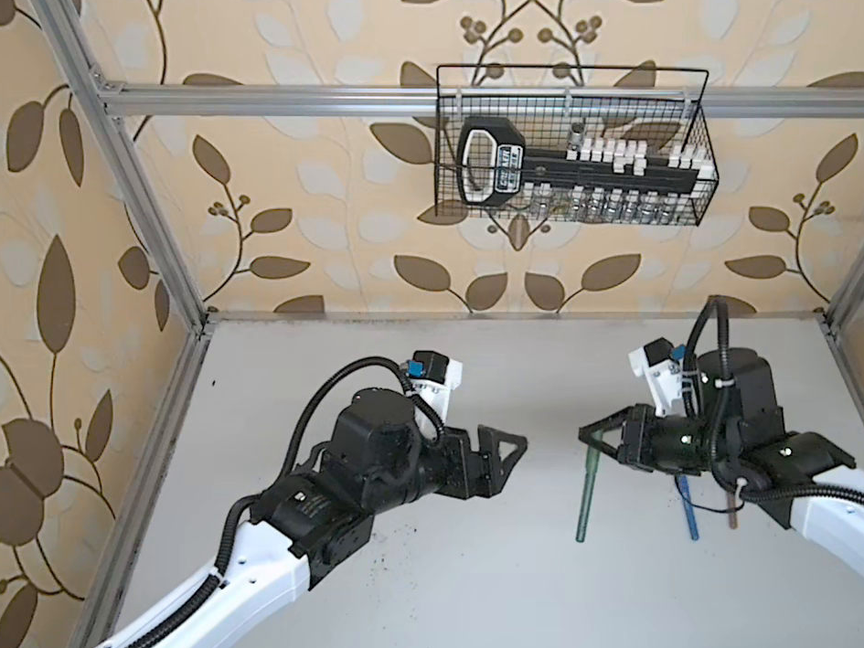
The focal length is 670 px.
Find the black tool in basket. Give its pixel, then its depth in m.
(496, 164), 0.847 m
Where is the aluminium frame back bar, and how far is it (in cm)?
(115, 100), 93.0 cm
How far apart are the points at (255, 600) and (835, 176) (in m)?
1.018
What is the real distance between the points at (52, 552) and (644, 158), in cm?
89.6
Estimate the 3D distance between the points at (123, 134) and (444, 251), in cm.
50.9
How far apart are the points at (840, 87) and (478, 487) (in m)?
0.761
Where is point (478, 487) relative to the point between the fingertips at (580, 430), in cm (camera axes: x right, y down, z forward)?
-12.2, 4.7, -13.5
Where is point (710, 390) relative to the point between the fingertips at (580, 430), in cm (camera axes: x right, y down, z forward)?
9.8, -5.0, -16.8
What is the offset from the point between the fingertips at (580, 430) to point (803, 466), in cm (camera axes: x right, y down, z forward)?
15.8, 1.6, -22.4
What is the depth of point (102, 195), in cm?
99.7
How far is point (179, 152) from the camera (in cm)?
101.6
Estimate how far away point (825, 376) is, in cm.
115.3
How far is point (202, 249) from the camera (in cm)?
115.4
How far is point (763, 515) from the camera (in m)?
0.613
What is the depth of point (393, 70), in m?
0.916
